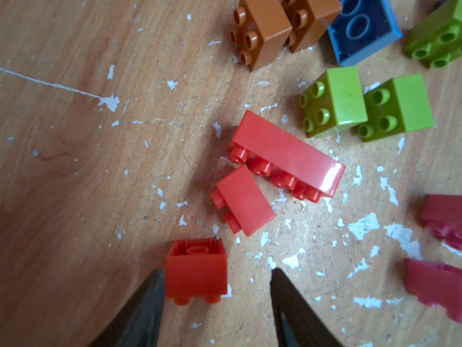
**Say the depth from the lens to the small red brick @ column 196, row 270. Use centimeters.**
9.9 centimeters

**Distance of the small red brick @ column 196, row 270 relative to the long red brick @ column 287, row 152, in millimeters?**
77 millimeters

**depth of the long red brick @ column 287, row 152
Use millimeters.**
110 millimeters

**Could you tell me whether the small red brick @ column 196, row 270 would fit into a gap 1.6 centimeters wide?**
No

